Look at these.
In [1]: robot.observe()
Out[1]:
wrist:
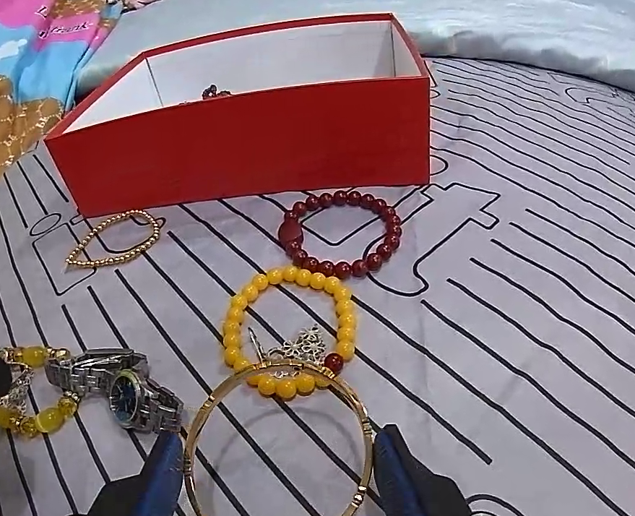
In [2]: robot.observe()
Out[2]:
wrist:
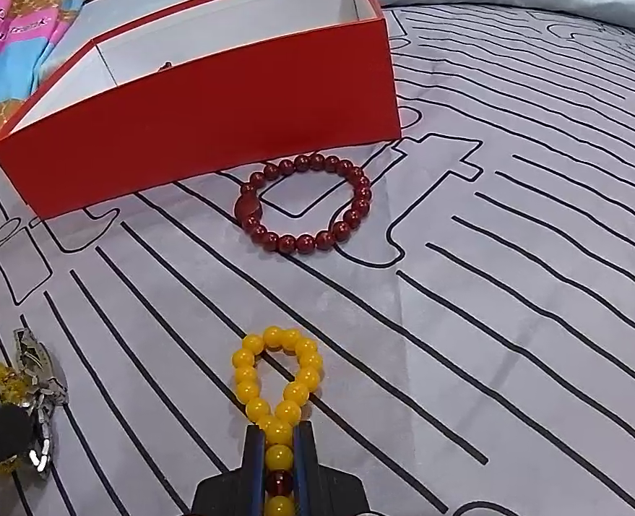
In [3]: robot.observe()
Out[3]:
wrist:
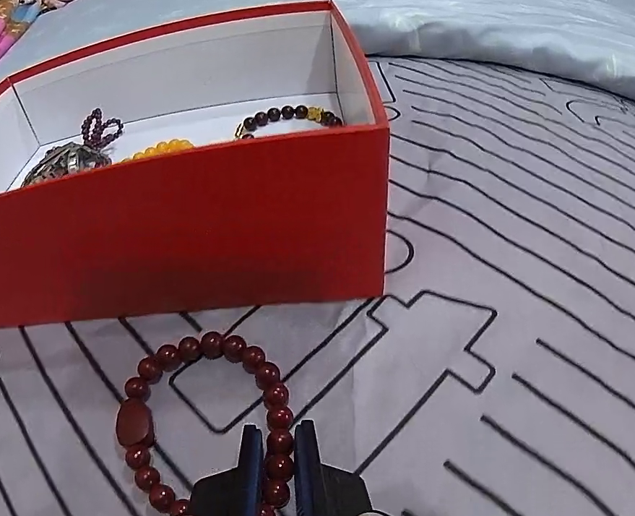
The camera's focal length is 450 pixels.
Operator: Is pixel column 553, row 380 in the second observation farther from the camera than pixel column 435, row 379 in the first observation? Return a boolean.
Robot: false
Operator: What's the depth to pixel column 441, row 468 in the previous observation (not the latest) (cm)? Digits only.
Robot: 11.5
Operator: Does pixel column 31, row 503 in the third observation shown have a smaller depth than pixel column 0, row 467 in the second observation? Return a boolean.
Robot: true
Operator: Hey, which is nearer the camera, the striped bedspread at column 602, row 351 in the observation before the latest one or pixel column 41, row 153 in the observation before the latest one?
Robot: striped bedspread at column 602, row 351 in the observation before the latest one
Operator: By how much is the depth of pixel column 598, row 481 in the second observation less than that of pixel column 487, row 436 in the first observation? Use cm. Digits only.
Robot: 4.2
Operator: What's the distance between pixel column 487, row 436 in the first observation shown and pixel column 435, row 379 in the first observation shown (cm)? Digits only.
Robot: 3.0
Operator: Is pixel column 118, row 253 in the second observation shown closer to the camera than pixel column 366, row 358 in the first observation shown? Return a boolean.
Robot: false
